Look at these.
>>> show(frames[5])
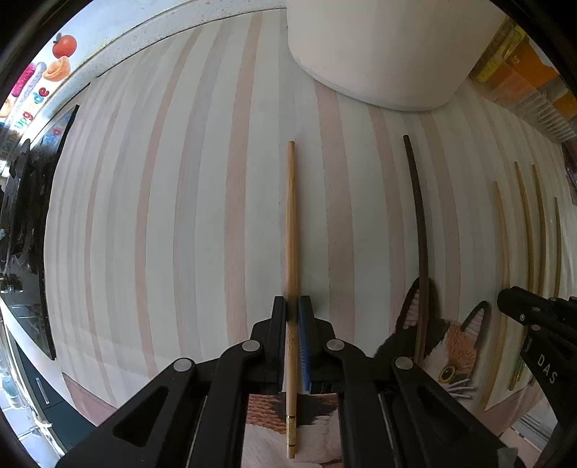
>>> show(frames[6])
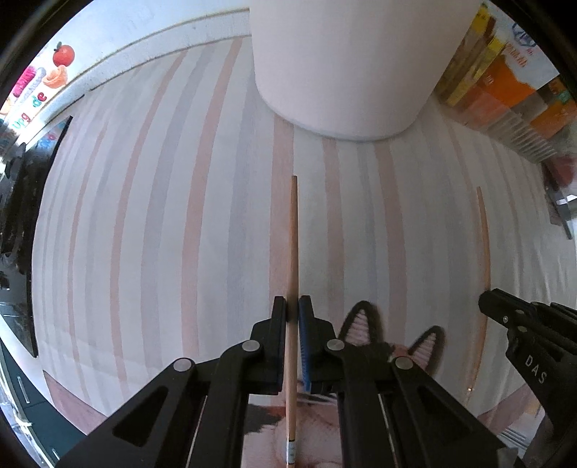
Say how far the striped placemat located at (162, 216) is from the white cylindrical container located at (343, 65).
17.4 centimetres

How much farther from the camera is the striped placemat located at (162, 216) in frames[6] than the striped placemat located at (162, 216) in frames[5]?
4.5 centimetres

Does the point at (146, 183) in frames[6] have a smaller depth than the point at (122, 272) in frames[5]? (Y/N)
N

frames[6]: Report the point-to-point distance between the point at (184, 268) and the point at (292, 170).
11.5 centimetres

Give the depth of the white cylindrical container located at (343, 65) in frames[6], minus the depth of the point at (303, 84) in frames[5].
-2.6 centimetres

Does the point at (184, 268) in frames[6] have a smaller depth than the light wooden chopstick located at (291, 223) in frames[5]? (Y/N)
N

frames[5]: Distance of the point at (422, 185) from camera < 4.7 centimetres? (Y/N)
N

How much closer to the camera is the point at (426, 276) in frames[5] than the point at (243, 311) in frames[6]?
4.7 centimetres

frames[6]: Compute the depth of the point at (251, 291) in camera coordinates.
15.8 centimetres

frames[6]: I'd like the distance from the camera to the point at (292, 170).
17.1 centimetres

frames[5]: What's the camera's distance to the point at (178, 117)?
12.5 centimetres

